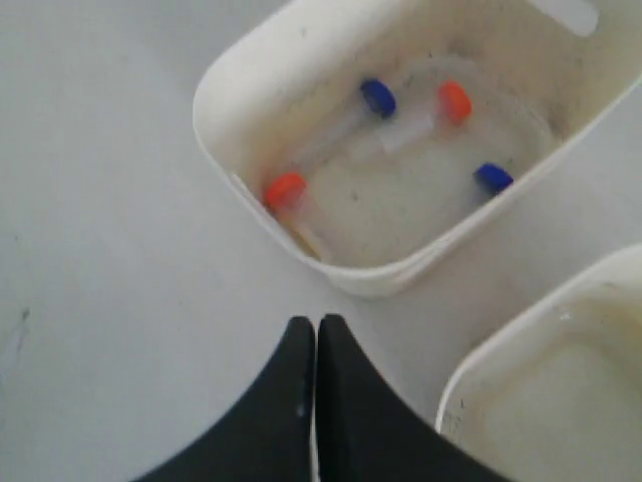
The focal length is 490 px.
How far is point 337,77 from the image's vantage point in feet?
1.25

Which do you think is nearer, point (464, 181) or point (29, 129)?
point (464, 181)

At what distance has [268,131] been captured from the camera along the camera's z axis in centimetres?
37.4

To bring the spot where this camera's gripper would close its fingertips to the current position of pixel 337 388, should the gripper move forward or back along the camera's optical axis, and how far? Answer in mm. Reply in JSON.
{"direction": "back", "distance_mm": 35}

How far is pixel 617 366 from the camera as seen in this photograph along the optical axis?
1.129 feet

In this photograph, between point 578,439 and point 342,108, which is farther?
point 342,108

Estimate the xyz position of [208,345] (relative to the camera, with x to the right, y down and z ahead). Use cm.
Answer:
(-8.8, 10.0, 39.2)

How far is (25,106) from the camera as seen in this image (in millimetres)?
519

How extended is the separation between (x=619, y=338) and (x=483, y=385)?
3.94 inches

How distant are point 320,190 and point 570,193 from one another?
7.81 inches

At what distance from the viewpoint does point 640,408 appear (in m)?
0.33

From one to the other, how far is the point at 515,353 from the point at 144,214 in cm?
32.6

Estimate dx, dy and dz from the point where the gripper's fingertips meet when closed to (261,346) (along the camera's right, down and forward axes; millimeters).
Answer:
(-45, 67, 265)

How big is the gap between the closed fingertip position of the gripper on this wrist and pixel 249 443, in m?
0.05

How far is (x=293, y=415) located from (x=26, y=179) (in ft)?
1.64

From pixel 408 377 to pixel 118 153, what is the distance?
332 mm

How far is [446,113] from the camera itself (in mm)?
429

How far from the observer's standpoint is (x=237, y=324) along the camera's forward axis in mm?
394

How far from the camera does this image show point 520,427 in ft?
1.12

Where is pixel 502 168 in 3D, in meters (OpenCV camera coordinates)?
(0.149, -0.041, 0.405)

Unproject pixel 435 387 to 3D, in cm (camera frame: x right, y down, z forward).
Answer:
(8.4, 12.1, 35.8)

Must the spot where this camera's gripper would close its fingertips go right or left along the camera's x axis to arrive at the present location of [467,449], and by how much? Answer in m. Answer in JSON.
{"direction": "right", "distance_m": 0.102}

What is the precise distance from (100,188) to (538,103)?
0.39m

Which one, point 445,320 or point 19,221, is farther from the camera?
point 19,221

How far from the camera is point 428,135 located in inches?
16.73
